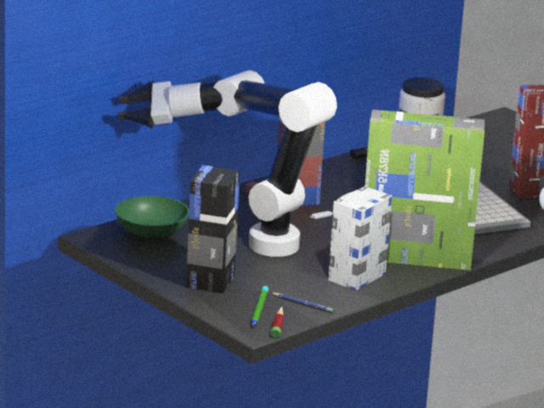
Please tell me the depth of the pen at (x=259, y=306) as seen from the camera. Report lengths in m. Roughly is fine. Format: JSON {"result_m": 3.5}
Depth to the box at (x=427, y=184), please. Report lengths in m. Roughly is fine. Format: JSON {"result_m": 3.6}
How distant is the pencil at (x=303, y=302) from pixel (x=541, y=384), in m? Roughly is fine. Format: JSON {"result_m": 1.8}
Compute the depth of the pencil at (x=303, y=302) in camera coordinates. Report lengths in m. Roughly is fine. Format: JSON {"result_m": 3.5}
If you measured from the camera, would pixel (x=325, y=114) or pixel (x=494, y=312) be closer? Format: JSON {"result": "pixel (x=325, y=114)"}
